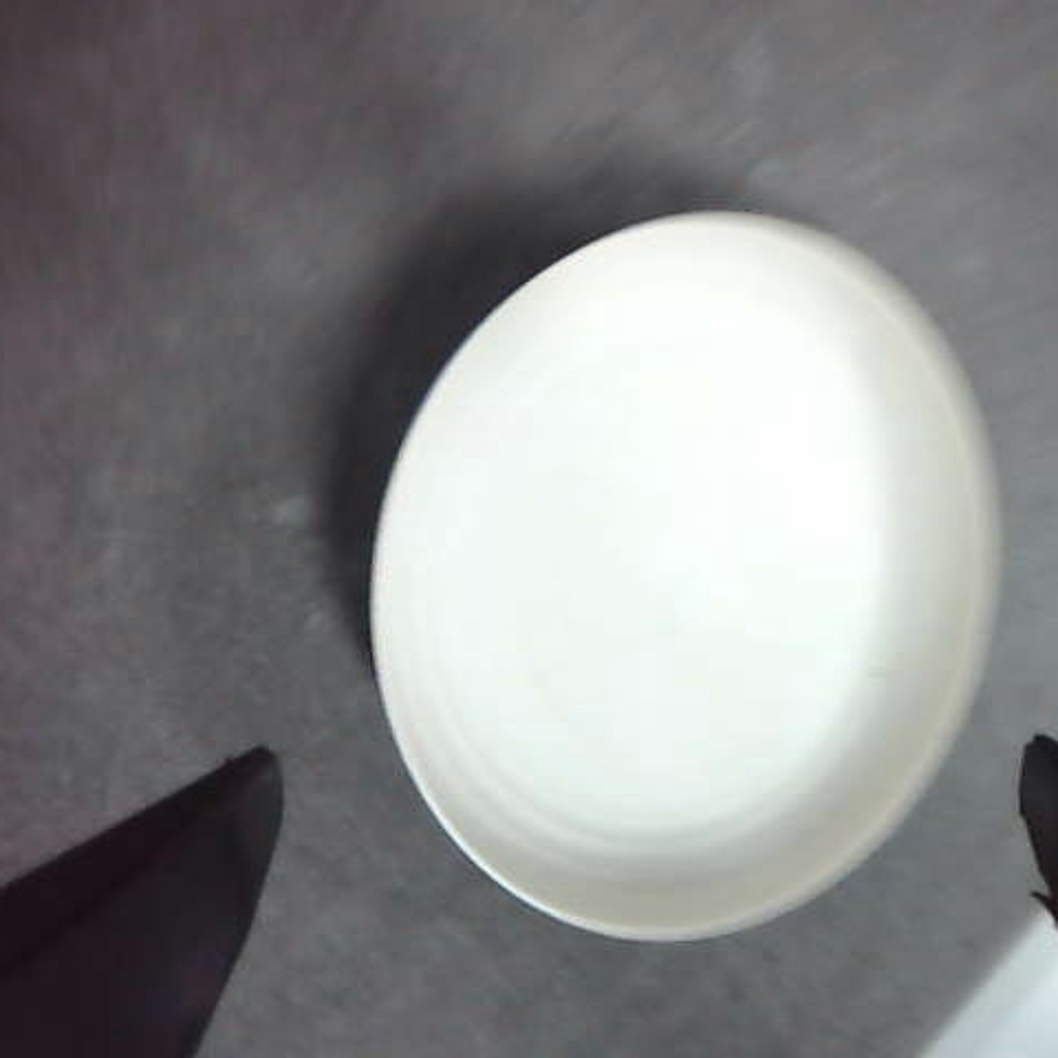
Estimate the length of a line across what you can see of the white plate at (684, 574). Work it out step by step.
True size: about 20.9 cm
Edges: (685, 217), (685, 940)
Apparent size = 940 - 217 = 723 px
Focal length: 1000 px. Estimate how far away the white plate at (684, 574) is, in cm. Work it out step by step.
Depth = focal length * true size / apparent size = 1000 * 20.9 / 723 = 28.9 cm
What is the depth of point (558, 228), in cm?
29.5
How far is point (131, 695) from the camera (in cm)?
25.9
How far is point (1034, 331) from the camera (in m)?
0.37
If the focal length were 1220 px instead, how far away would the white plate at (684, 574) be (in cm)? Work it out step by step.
Depth = focal length * true size / apparent size = 1220 * 20.9 / 723 = 35.3 cm
